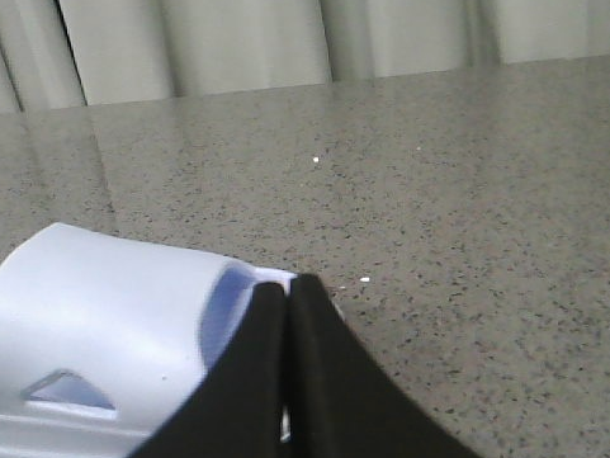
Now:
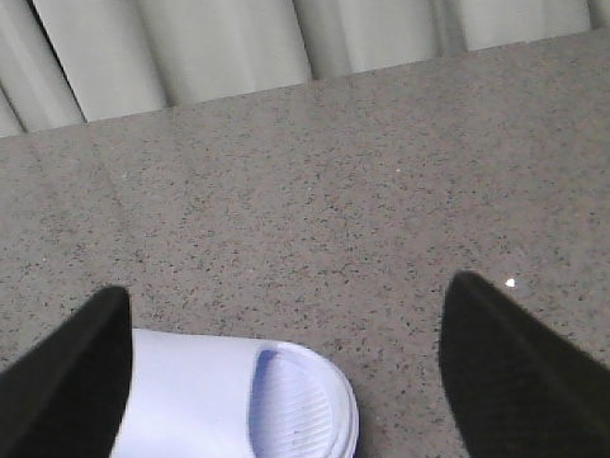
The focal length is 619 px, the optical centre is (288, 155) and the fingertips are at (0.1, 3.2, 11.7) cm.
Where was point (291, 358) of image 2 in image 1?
[268, 279]
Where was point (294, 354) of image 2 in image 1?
[272, 276]
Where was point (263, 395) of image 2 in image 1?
[225, 308]
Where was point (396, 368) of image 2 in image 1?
[401, 317]
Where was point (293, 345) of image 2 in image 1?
[273, 271]
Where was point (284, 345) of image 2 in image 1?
[262, 270]
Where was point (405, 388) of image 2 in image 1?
[411, 337]
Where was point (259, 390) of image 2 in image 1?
[221, 301]
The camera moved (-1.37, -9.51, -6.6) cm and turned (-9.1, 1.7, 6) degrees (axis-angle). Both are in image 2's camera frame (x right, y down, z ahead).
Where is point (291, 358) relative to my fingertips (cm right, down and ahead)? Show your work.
Same point in image 1: (268, 279)
Lens distortion: small
Without the rotation = (268, 279) rotated by (9.1, -1.7, -6) degrees = (258, 182)
Parallax in y = 182 − 358 = -176 px
Pixels from centre = 182 − 155 = 27 px
Depth = (focal length × move down − pixels from centre × move ahead) ÷ parallax = (619 × (-9.51) − 27 × (-6.6)) ÷ (-176) = (-5886.69 − (-178.2)) ÷ (-176) = -5708.49 ÷ (-176) = 32.4 cm
Right of the camera = (x − centre x) × depth ÷ focal length = (291 − 288) × 32.4 ÷ 619 = 0.2 cm
Down from the camera = (y − centre y) × depth ÷ focal length = (358 − 155) × 32.4 ÷ 619 = 10.6 cm
Offset = (right, down, depth) − fingertips = (0.2, 10.6, 32.4) − (0.1, 3.2, 11.7) = (0.1, 7.4, 20.7) cm
Between the fingers? no
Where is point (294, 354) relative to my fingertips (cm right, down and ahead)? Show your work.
Same point in image 1: (272, 276)
Lens distortion: small
Without the rotation = (272, 276) rotated by (9.1, -1.7, -6) degrees = (261, 178)
Parallax in y = 178 − 354 = -176 px
Pixels from centre = 178 − 155 = 23 px
Depth = (focal length × move down − pixels from centre × move ahead) ÷ parallax = (619 × (-9.51) − 23 × (-6.6)) ÷ (-176) = (-5886.69 − (-151.8)) ÷ (-176) = -5734.89 ÷ (-176) = 32.6 cm
Right of the camera = (x − centre x) × depth ÷ focal length = (294 − 288) × 32.6 ÷ 619 = 0.3 cm
Down from the camera = (y − centre y) × depth ÷ focal length = (354 − 155) × 32.6 ÷ 619 = 10.5 cm
Offset = (right, down, depth) − fingertips = (0.3, 10.5, 32.6) − (0.1, 3.2, 11.7) = (0.2, 7.3, 20.9) cm
Between the fingers? no
